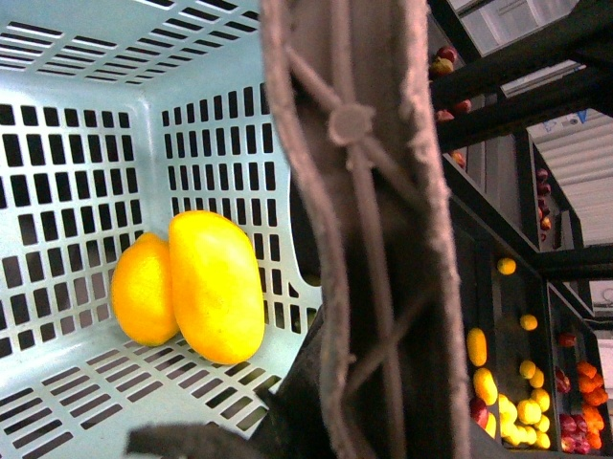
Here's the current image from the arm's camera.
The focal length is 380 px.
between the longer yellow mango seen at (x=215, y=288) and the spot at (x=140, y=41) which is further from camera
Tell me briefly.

the longer yellow mango seen at (x=215, y=288)

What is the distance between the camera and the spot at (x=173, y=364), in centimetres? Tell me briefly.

27.9 centimeters, roughly.

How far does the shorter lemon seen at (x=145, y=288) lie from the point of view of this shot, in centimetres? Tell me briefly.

The depth is 27.3 centimeters.

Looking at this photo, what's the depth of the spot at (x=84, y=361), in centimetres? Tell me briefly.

Depth: 27.9 centimeters.

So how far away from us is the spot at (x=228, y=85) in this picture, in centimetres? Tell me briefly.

26.3 centimeters, roughly.

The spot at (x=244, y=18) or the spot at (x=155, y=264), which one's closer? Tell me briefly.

The spot at (x=244, y=18), I think.

